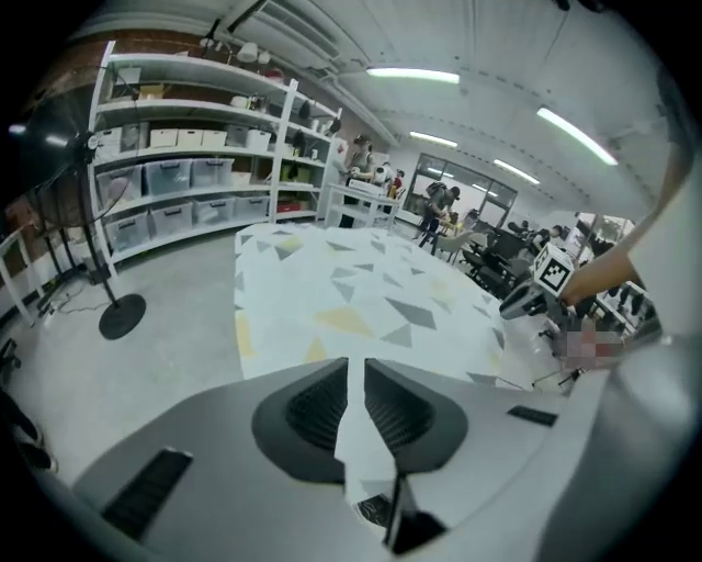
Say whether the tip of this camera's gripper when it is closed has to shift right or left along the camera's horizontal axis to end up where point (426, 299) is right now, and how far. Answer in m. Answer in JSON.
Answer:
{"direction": "right", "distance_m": 0.171}

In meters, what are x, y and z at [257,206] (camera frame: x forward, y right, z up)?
(1.832, -1.220, 0.914)

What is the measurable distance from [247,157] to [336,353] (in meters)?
2.840

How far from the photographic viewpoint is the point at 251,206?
1.772 meters

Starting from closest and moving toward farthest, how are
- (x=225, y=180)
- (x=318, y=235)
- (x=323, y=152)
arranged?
1. (x=318, y=235)
2. (x=225, y=180)
3. (x=323, y=152)

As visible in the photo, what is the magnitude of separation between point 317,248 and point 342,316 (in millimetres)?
257

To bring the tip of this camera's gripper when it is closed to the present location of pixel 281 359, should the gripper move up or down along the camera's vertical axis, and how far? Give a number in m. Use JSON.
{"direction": "down", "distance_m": 0.047}

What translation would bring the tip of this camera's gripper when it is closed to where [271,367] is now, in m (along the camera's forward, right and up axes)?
(0.061, -0.105, -0.052)

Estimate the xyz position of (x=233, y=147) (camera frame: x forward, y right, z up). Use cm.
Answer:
(121.2, -124.4, 135.9)

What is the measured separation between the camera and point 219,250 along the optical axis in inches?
55.92

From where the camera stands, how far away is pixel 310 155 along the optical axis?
228.7 cm

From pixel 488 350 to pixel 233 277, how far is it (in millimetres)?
1572

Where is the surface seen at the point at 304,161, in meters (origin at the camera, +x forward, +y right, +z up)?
(2.082, -0.719, 1.720)

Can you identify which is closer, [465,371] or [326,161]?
[465,371]

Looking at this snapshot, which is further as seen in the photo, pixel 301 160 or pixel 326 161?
pixel 326 161

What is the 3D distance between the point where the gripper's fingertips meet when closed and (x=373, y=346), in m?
0.142

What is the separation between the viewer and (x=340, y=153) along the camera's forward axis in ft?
8.477

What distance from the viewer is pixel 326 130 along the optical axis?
6.767 ft

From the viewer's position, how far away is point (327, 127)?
6.746 ft

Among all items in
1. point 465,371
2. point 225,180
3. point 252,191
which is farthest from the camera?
point 252,191

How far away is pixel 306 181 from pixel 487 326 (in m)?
3.089

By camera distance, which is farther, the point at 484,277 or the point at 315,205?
the point at 315,205

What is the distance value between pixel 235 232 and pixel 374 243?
2.054 m

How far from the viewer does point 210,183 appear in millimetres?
1266

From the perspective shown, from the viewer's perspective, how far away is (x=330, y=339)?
0.231 m

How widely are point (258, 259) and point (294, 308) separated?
177 mm

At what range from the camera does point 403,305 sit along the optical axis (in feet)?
1.125
